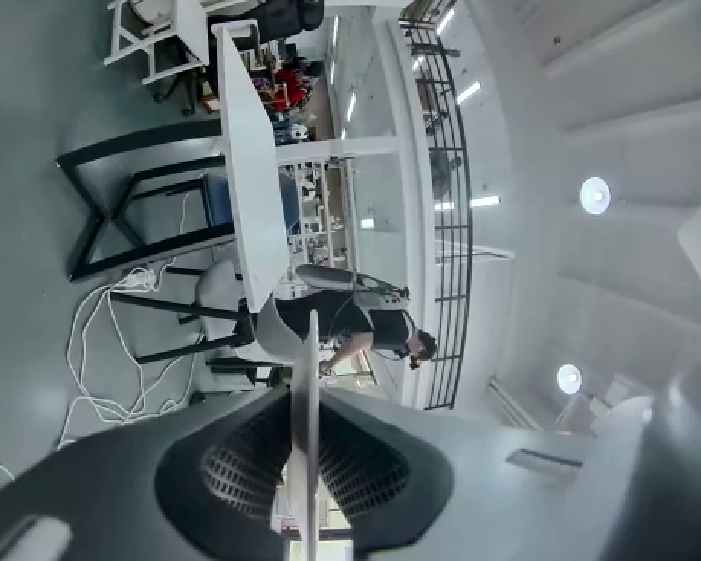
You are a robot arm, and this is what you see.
Query: Point (174, 304) and point (449, 243): which is further from the camera?
Result: point (449, 243)
Query: Estimate how far from the lens point (396, 135) is. I need it in feet. Just the number.
Result: 10.5
Query: What is the depth value of point (414, 181) (feet)? Just the number.
Result: 11.3
Query: Tell me the distance between the camera and point (124, 101). I need it in feet. Just the number.
Result: 2.0
Query: Tell me how far into the scene point (104, 395) sits, measured from the camera. I need it in feet. Just the number.
Result: 1.7
Query: From this vantage point, how far off is point (446, 147) (feet)? Just the number.
Result: 11.8
Query: What's the straight distance from point (396, 135) over to point (104, 395) (feet)? Just the number.
Result: 13.5
